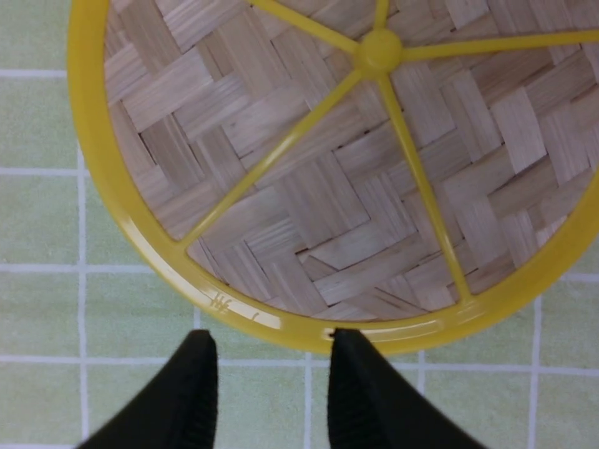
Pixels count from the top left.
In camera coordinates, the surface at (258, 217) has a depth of 8in.
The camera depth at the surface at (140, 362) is 9in.
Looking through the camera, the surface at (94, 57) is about 8in away.
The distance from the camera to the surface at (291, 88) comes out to 8in.
